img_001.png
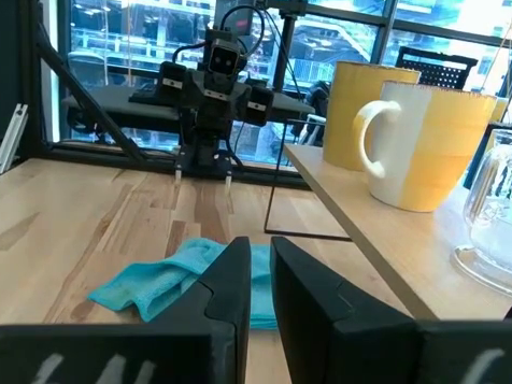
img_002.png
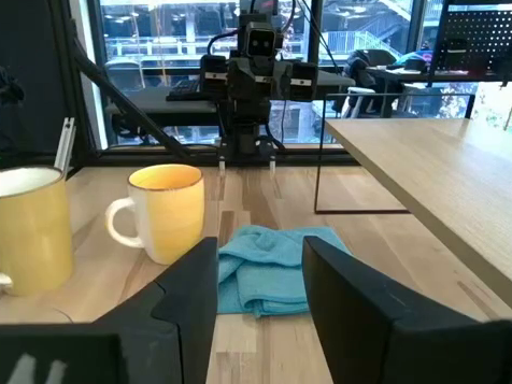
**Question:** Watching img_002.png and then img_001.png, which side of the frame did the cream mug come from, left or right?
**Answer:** Left

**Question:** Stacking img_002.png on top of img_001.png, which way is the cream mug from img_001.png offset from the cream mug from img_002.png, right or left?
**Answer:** Right

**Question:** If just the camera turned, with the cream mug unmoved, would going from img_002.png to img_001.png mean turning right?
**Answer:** No

